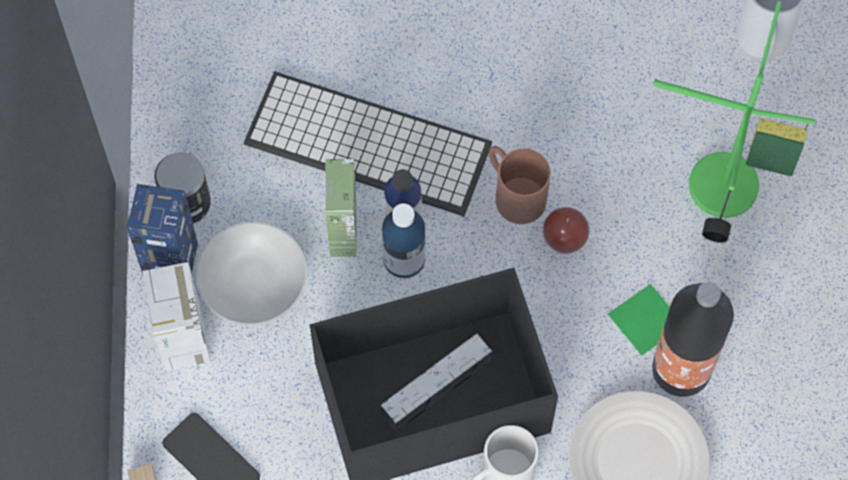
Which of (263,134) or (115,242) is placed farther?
(115,242)

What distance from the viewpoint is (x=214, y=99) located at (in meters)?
3.183

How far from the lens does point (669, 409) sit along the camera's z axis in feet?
9.759

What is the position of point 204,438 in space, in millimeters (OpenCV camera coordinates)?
(-317, 286, 2966)

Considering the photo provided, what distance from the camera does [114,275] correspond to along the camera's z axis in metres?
3.871

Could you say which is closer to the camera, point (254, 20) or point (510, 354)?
point (510, 354)

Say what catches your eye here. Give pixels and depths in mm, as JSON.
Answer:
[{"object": "keyboard", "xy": [368, 139], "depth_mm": 3142}, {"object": "mug", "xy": [521, 184], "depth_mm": 3125}]

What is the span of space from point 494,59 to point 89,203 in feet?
2.696

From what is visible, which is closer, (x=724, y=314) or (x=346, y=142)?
(x=724, y=314)

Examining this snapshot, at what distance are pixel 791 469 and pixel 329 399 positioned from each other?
0.675 m

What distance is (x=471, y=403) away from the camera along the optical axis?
9.817 feet

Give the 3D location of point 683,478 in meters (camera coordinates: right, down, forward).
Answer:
(0.371, 0.341, 2.944)

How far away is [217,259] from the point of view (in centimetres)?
306.4

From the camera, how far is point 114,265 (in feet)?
12.726

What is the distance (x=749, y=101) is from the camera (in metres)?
2.854

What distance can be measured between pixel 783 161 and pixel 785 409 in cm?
36.3

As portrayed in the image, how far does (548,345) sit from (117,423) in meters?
1.058

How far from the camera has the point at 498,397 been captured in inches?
117.95
